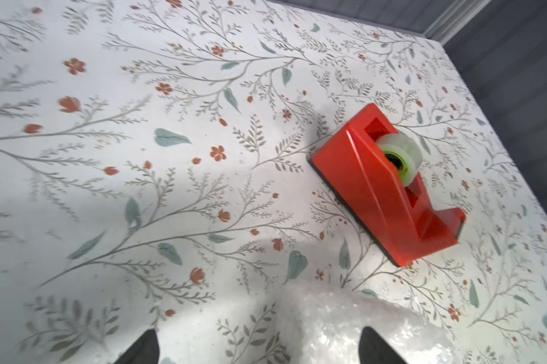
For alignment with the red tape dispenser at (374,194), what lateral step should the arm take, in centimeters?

Close to 11.7 centimeters to the right.

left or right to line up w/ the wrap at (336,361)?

Right, judging by the image.

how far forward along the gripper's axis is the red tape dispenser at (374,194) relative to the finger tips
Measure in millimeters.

160 millimeters.

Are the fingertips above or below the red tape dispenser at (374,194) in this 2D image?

In the 2D image, the fingertips are below the red tape dispenser at (374,194).

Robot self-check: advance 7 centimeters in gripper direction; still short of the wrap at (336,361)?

no

